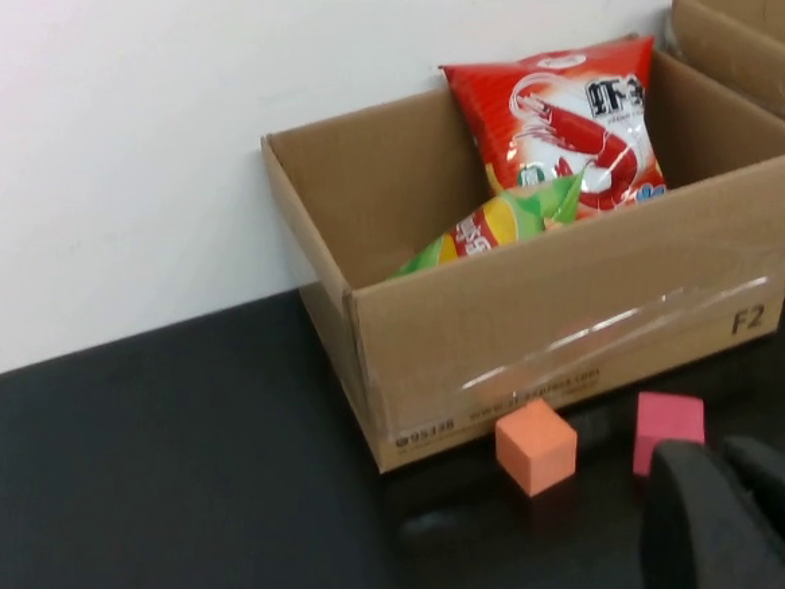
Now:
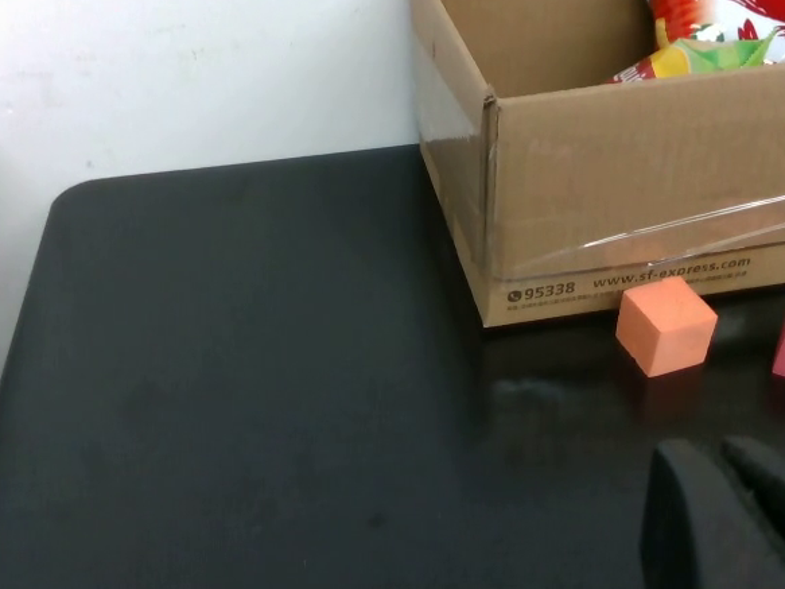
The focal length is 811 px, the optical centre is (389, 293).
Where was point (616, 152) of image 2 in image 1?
[463, 314]
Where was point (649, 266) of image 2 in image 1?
[514, 394]
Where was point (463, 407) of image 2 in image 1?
[371, 558]
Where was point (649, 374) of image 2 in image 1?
[530, 493]
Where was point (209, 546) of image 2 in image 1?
out of view
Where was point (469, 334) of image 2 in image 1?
[368, 481]
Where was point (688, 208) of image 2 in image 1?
[535, 343]
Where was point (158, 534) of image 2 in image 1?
out of view
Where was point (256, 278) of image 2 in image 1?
[162, 457]
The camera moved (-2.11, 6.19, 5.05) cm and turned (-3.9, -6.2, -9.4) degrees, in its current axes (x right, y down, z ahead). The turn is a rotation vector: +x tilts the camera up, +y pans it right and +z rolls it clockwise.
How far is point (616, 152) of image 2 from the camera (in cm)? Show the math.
In image 1: (463, 314)
Lens distortion: small
Without the rotation = (463, 314) rotated by (3.9, 6.2, 9.4) degrees = (552, 278)
Disparity in y = 278 - 152 = 126 px
Pixels from centre = 278 - 293 = -15 px
Depth = (focal length × move down - pixels from centre × move ahead) / disparity = (811 × 6.19 - (-15) × 5.05) / 126 = (5020.09 - (-75.75)) / 126 = 5095.84 / 126 = 40.4 cm
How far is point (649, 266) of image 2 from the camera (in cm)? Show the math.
In image 1: (514, 394)
Lens distortion: small
Without the rotation = (514, 394) rotated by (3.9, 6.2, 9.4) degrees = (590, 367)
Disparity in y = 367 - 266 = 101 px
Pixels from centre = 367 - 293 = 74 px
Depth = (focal length × move down - pixels from centre × move ahead) / disparity = (811 × 6.19 - 74 × 5.05) / 101 = (5020.09 - 373.7) / 101 = 4646.39 / 101 = 46.0 cm
